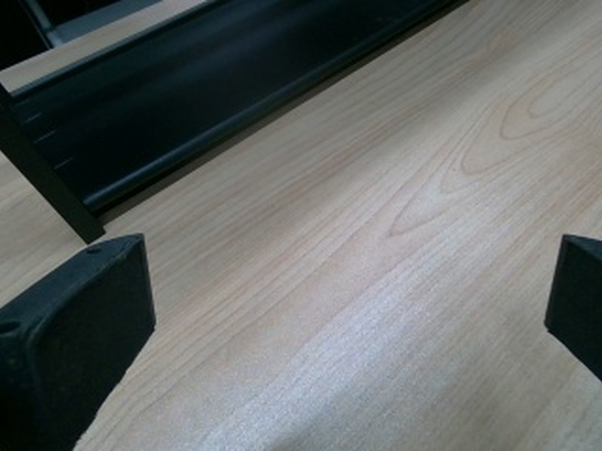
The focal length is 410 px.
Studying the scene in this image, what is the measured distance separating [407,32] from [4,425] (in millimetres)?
432

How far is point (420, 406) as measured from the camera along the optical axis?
16.2cm

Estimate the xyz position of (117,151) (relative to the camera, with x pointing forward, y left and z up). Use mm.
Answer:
(317, 142, 57)

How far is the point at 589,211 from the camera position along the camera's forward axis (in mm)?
211

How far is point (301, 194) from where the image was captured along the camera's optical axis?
26.7cm

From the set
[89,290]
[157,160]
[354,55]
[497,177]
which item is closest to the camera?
[89,290]

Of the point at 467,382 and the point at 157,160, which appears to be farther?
the point at 157,160

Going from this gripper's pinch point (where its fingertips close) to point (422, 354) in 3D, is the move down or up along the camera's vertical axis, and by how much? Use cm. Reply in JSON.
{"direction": "down", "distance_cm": 4.8}

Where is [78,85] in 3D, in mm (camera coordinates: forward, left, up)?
(427, 232, 146)

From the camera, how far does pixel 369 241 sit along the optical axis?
8.96 inches

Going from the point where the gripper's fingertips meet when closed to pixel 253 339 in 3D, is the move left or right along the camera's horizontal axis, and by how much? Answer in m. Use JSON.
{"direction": "left", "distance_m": 0.034}

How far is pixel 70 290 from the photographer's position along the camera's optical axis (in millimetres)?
70

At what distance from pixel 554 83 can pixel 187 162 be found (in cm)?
28.0

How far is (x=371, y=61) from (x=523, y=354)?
0.296 metres

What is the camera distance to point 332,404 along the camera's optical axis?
169 mm

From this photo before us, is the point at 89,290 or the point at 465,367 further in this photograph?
the point at 465,367

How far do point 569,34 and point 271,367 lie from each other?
0.368 meters

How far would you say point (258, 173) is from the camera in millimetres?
290

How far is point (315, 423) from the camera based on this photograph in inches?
6.52

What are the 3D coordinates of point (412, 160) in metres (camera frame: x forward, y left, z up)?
(0.269, -0.074, 0.043)

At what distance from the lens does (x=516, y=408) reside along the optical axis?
0.154m

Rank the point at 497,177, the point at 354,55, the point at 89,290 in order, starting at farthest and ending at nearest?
the point at 354,55, the point at 497,177, the point at 89,290

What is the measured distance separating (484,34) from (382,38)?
0.093 metres

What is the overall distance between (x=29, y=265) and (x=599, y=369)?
1.008ft

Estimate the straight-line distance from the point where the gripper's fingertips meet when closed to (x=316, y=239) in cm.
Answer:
12.3

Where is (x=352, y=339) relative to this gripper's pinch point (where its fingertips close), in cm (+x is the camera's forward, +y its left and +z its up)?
(7.5, -1.3, -4.5)
